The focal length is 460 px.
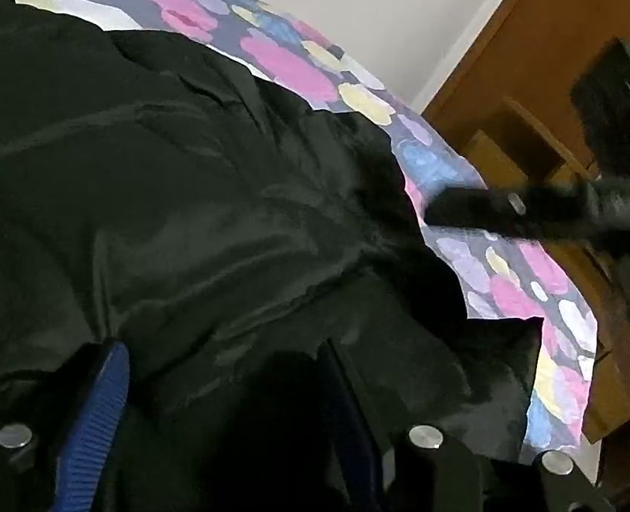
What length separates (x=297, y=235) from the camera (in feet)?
0.521

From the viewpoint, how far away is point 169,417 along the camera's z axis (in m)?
0.107

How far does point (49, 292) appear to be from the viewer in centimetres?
10.4

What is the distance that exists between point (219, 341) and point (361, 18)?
4.936ft

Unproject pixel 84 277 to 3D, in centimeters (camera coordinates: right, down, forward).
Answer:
(-6.0, 0.6, 11.0)

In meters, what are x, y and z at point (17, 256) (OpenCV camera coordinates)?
(-0.080, 0.001, 0.106)

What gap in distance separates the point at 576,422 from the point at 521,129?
5.356ft

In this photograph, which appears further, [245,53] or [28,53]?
[245,53]

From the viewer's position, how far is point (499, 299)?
0.477 m

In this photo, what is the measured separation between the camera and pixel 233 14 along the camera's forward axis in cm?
68.2

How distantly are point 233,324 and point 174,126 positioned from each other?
0.287 ft

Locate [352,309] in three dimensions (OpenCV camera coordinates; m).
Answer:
(0.013, 0.018, 0.153)

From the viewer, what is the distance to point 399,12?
1.478m

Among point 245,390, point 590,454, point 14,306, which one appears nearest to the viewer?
point 14,306

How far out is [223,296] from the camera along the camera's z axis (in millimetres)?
131

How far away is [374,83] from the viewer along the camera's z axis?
806mm

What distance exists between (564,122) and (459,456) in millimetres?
2076

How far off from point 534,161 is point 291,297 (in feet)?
6.172

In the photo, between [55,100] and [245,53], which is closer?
[55,100]

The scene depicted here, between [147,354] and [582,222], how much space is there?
0.524ft

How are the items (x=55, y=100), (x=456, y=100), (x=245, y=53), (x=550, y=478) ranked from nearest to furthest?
1. (x=550, y=478)
2. (x=55, y=100)
3. (x=245, y=53)
4. (x=456, y=100)

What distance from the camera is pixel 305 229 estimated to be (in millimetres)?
163
